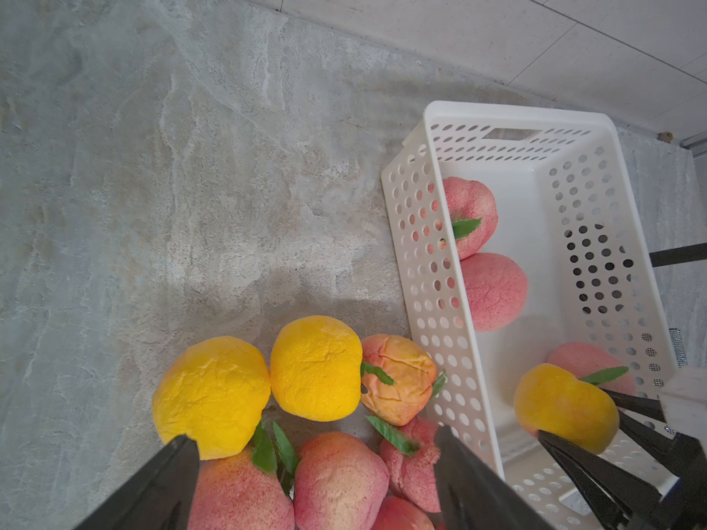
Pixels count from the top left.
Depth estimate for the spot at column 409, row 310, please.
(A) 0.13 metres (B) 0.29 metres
B
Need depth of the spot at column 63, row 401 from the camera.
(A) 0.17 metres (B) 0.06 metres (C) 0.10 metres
A
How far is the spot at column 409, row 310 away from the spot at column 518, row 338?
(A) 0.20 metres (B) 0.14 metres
B
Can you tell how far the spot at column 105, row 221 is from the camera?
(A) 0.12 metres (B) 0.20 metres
B
